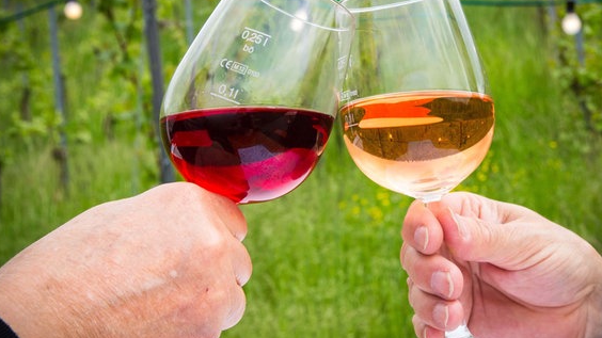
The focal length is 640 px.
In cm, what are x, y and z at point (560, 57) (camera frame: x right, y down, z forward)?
(137, -59, 333)

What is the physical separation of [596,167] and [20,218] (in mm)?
3158

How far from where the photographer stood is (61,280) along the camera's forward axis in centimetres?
60

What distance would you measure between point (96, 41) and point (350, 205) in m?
2.58

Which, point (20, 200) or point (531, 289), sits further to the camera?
point (20, 200)

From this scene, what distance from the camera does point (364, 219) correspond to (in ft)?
9.57

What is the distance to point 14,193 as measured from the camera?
3.94 meters

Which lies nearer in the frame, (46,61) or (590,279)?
(590,279)

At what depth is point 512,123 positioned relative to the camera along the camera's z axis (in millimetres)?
3157

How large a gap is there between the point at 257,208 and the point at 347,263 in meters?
0.52

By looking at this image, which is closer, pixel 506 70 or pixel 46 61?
pixel 506 70

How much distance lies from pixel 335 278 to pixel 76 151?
2.07 metres

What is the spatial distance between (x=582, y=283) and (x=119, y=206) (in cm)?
73

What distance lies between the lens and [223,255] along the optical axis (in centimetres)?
68

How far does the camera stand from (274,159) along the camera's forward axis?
0.70m

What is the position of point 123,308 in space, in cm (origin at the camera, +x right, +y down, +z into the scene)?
(-17, 13, 62)

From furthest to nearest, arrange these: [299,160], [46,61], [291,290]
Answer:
[46,61] > [291,290] > [299,160]

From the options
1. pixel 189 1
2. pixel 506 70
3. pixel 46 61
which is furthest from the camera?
pixel 46 61

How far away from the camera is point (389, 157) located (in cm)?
77

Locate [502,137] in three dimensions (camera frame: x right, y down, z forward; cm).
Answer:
(99, -16, 312)

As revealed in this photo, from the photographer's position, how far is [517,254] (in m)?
0.93

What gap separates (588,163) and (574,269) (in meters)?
2.31

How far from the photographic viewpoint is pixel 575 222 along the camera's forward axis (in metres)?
2.86
